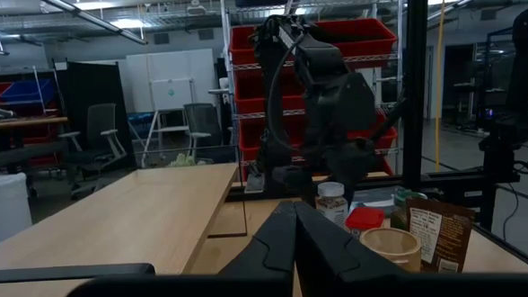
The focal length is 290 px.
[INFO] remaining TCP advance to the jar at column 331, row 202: 13.1in
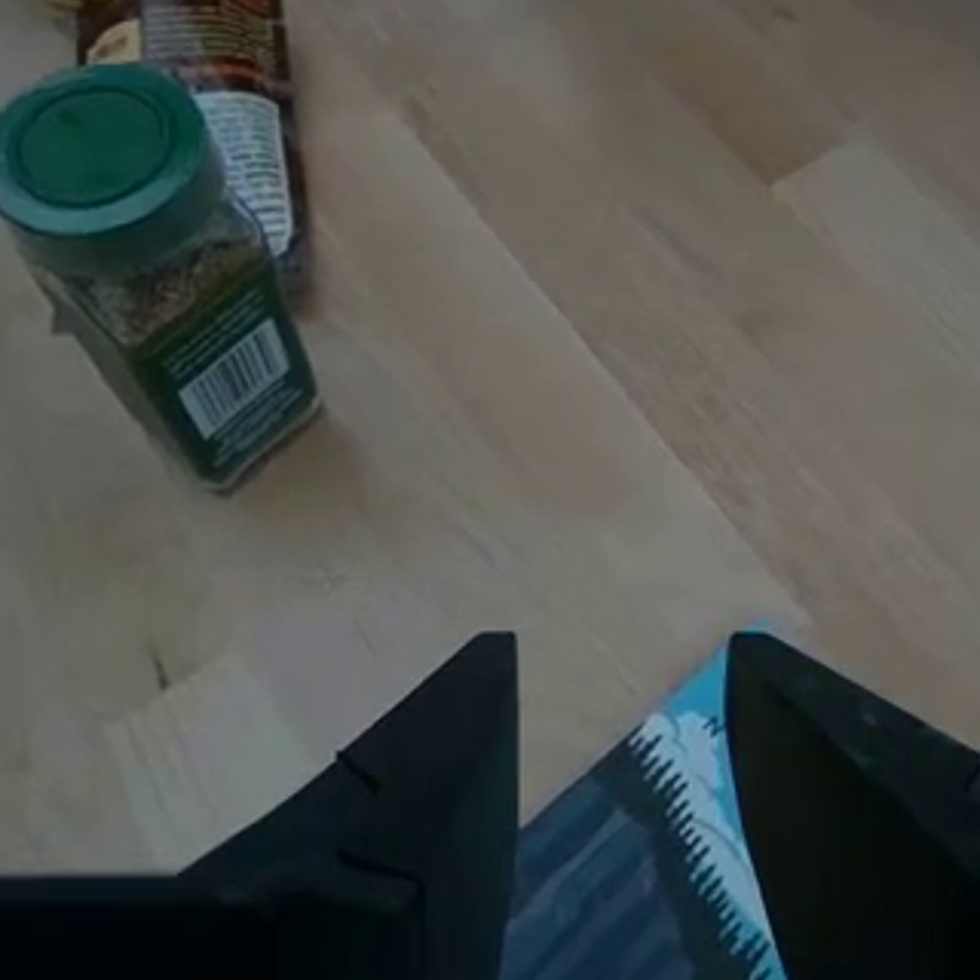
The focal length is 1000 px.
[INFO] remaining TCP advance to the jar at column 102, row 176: 4.4in
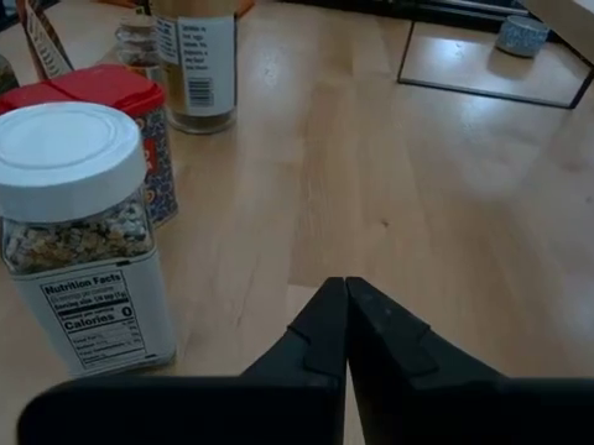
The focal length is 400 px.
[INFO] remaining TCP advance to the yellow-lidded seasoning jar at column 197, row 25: 7.6in
